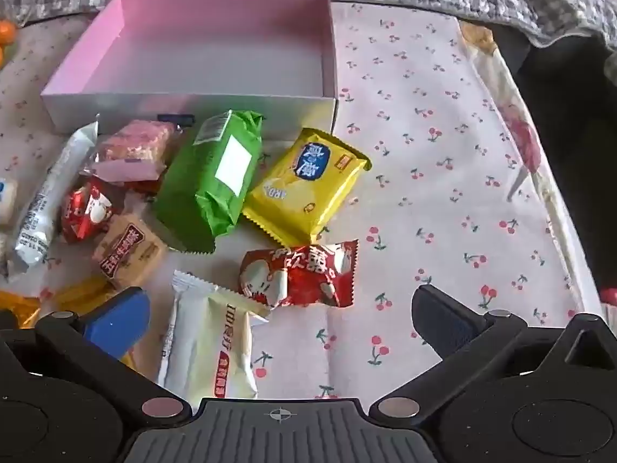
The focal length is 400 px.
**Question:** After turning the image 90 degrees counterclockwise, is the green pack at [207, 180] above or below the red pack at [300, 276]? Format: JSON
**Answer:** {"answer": "below"}

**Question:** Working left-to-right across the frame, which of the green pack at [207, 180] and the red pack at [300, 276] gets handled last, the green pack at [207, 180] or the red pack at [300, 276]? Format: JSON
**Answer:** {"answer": "the red pack"}

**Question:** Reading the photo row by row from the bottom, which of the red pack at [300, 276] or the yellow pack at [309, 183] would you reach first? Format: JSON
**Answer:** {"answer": "the red pack"}

